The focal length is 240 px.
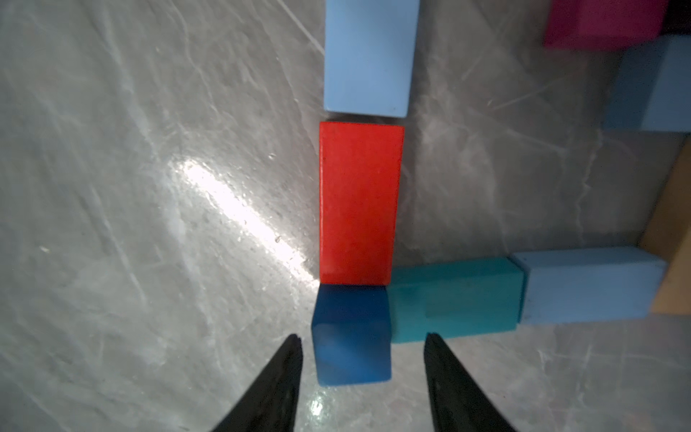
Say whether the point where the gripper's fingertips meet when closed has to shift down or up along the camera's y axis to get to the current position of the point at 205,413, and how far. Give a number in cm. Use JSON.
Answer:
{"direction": "down", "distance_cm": 5.9}

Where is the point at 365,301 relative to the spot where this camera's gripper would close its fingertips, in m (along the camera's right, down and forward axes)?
(0.006, -0.017, 0.002)

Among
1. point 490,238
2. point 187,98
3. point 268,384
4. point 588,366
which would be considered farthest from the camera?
point 588,366

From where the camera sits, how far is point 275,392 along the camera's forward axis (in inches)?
3.00

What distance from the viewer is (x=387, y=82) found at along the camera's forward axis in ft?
0.262

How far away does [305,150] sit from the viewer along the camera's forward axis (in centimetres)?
10.0

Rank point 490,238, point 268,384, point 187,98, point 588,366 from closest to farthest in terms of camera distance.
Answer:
point 268,384, point 187,98, point 490,238, point 588,366

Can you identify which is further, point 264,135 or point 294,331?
point 294,331

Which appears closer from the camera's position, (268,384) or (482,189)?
(268,384)

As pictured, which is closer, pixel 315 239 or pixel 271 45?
pixel 271 45

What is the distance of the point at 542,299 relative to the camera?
0.109 metres

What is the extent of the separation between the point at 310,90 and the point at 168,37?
5.3 cm

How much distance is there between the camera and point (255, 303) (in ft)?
0.396

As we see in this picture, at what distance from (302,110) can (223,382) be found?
0.464 ft

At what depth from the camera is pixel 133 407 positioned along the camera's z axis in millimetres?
138

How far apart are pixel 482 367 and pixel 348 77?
0.511 ft

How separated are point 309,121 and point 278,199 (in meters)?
0.033

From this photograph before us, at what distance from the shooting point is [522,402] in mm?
146

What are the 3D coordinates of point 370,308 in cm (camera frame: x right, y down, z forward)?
(0.8, 3.5, 9.5)

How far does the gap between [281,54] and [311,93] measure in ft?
0.054

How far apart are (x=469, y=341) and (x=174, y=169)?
0.164 m

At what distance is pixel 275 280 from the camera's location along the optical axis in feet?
0.385

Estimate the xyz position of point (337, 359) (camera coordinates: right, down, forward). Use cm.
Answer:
(-0.5, 5.3, 9.4)

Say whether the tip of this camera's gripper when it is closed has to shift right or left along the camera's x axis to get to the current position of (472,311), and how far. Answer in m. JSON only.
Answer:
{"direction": "right", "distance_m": 0.055}

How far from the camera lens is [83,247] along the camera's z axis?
0.109 metres

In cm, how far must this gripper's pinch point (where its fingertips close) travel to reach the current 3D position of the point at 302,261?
4.2

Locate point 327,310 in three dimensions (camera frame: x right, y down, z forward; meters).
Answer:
(-0.009, 0.035, 0.093)
